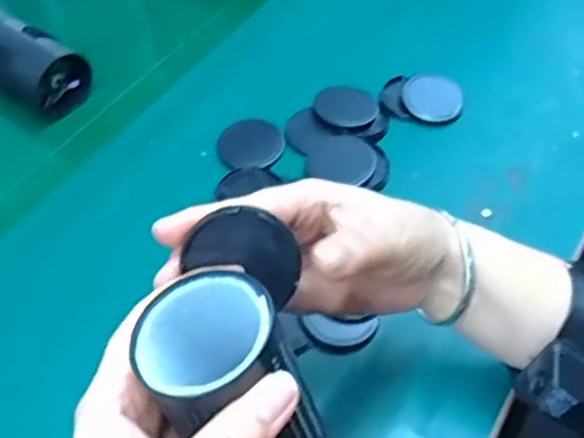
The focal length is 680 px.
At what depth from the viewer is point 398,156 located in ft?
1.693

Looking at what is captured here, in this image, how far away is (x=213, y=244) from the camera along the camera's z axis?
29.7 cm

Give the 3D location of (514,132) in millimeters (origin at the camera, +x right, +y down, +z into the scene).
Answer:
(180, -70, 539)

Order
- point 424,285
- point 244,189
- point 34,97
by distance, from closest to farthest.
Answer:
point 424,285, point 244,189, point 34,97

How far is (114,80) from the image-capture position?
233.4 centimetres

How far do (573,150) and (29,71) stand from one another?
436 millimetres

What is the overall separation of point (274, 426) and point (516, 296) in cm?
16.6

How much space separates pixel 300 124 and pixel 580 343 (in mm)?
273

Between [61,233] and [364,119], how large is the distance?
0.805ft

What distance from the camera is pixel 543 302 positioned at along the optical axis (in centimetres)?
34.9

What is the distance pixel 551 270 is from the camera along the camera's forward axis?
360 millimetres

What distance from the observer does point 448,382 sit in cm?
44.0

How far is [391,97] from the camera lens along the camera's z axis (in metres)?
0.553

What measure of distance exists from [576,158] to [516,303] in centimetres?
21.0

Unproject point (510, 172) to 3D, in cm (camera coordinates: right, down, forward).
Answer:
(16.3, -3.5, 50.2)

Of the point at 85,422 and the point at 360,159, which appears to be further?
the point at 360,159

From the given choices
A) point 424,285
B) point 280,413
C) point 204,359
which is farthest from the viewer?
point 424,285

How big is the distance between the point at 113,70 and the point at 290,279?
216.6 centimetres

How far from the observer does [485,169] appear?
511mm

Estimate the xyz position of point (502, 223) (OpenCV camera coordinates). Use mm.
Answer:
(152, 3, 489)

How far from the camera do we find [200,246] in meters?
0.297

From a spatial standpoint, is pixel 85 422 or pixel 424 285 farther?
pixel 424 285
